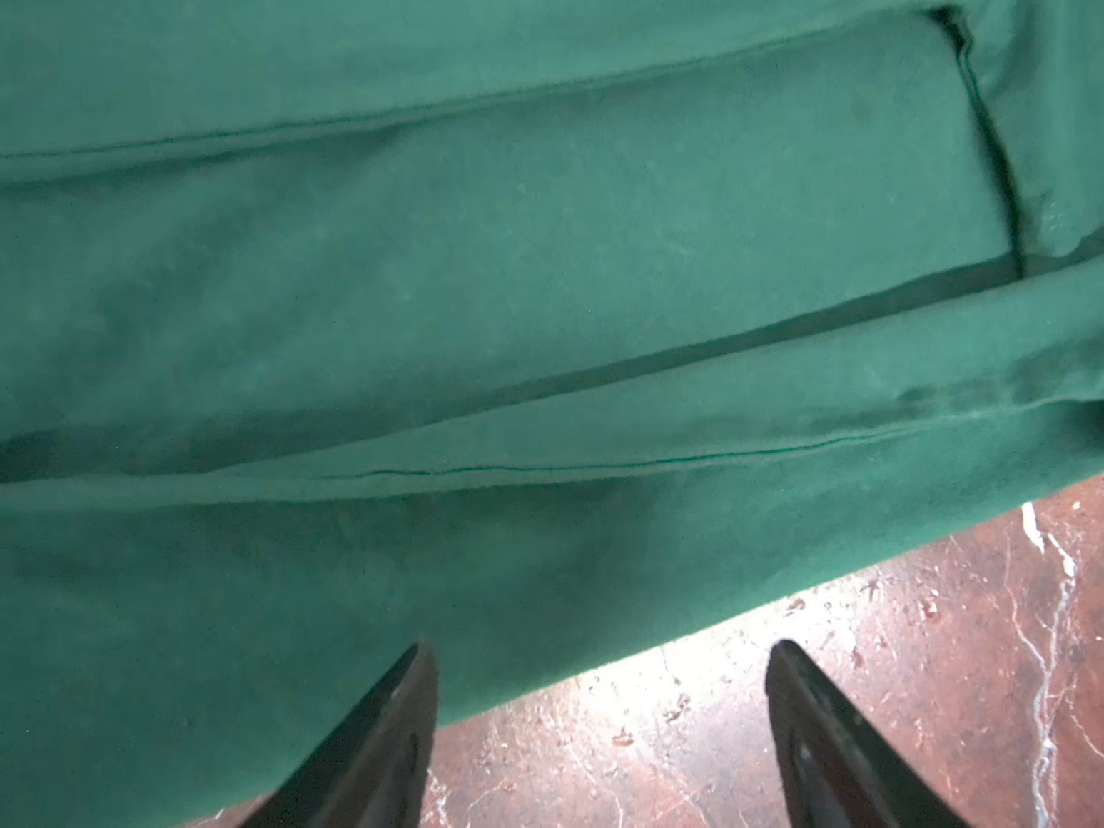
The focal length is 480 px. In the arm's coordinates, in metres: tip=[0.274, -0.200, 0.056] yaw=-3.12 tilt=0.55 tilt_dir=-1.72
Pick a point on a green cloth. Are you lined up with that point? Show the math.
Green cloth: pixel (509, 315)
Spot straight below the gripper: (583, 596)
Offset right in the image ~ -0.021 m
Offset up in the image ~ 0.077 m
Image right, in the arm's axes = (cos(yaw), sin(yaw)) = (cos(-3.12), sin(-3.12)) = (-1.000, -0.022)
Image up, in the arm's axes = (-sin(yaw), cos(yaw)) = (0.022, -1.000)
Move = offset right * image right + offset up * image up = -0.021 * (-1.000, -0.022) + 0.077 * (0.022, -1.000) = (0.023, -0.077) m
New position = tip + move = (0.274, -0.200) + (0.023, -0.077) = (0.297, -0.277) m
Distance to move = sqrt(0.023**2 + (-0.077)**2) = 0.080 m
Lined up (within 0.02 m)? 0.080 >= 0.02, so no
